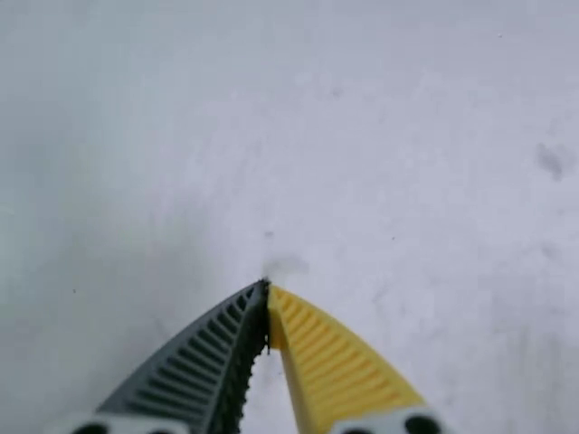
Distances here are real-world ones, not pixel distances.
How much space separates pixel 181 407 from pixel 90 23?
234 mm

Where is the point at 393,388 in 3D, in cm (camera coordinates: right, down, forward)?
(2.2, 3.5, 8.6)

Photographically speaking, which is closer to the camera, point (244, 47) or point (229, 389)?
point (229, 389)

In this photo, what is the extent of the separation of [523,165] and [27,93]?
0.26 m

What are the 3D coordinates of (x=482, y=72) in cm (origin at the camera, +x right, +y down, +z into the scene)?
(10.8, -8.3, 23.0)

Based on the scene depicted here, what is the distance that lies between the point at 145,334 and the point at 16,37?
7.35 inches

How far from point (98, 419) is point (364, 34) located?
9.11 inches

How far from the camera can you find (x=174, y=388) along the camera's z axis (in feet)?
0.28

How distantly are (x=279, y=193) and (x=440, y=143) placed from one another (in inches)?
3.49

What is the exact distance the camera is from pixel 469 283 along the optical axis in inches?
7.31

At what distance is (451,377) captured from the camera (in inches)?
6.72

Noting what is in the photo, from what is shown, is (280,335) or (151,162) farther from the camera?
(151,162)

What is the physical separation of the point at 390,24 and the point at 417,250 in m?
0.14

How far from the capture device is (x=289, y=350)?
4.01 inches

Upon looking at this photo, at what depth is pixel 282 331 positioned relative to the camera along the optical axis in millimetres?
110

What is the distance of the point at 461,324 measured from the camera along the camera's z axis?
17.9 cm

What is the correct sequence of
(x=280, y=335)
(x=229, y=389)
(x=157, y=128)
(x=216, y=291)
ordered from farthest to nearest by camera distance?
(x=157, y=128) → (x=216, y=291) → (x=280, y=335) → (x=229, y=389)

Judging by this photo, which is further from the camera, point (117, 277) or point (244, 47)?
point (244, 47)

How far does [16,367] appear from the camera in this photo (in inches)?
6.56

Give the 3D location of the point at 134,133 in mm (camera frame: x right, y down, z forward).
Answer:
(-79, -44, 209)

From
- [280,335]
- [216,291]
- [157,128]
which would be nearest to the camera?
[280,335]

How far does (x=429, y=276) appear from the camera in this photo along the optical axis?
18.6 centimetres

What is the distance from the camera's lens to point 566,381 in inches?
6.75
